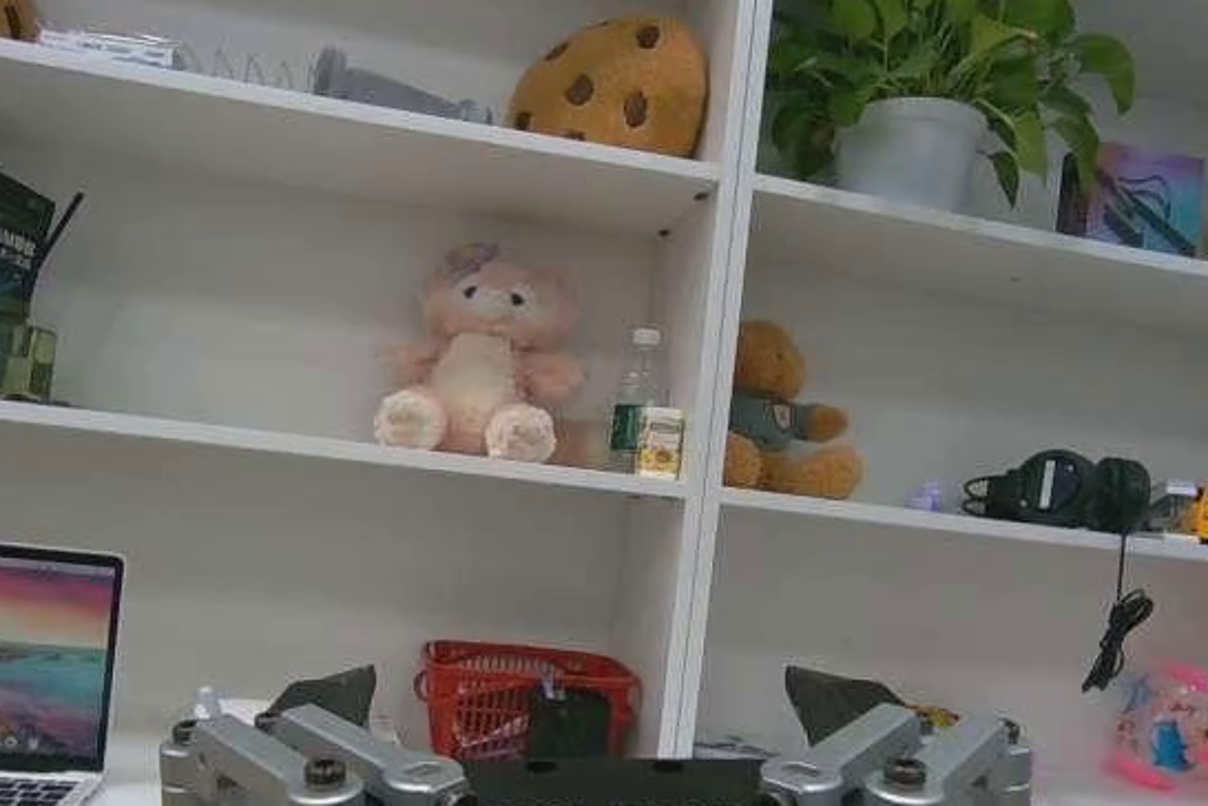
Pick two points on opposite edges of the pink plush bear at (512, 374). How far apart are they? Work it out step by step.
Physical span ≈ 17.9 cm
Edges: (429, 341), (566, 396)
Span in the image = √((566 - 429)² + (396 - 341)²) = 148 px
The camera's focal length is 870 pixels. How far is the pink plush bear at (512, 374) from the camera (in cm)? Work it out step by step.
Depth = focal length × physical span / span in the image = 870 × 17.9 / 148 = 105.2 cm
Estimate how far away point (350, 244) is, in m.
1.105
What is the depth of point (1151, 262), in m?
1.029
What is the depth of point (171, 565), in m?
1.071
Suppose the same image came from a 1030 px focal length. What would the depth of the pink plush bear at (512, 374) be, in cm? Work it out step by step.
Depth = focal length × physical span / span in the image = 1030 × 17.9 / 148 = 124.6 cm
